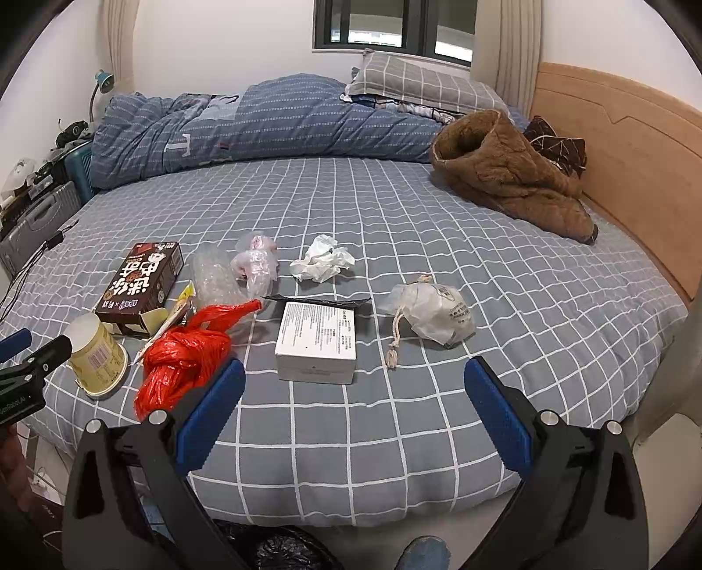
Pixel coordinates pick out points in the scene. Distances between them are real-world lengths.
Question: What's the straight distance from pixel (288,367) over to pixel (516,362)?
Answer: about 24.1 centimetres

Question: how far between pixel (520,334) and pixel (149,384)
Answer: about 39.6 centimetres

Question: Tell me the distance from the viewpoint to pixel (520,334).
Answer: about 28.5 centimetres

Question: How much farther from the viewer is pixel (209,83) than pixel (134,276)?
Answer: about 56.2 centimetres

